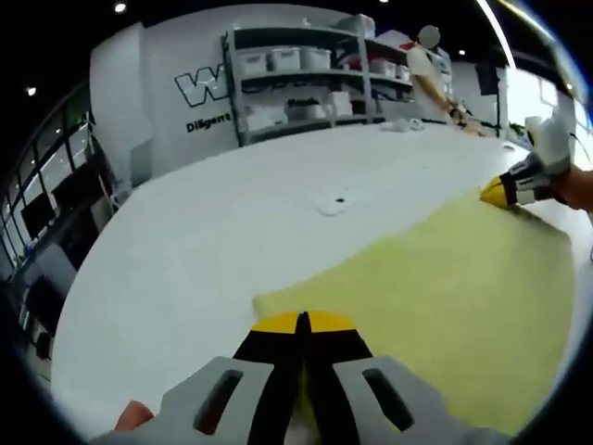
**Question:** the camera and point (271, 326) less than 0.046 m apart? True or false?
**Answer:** False

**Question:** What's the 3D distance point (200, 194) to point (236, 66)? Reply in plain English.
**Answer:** About 1.58 m.

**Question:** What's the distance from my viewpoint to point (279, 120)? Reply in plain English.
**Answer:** 1.87 m.

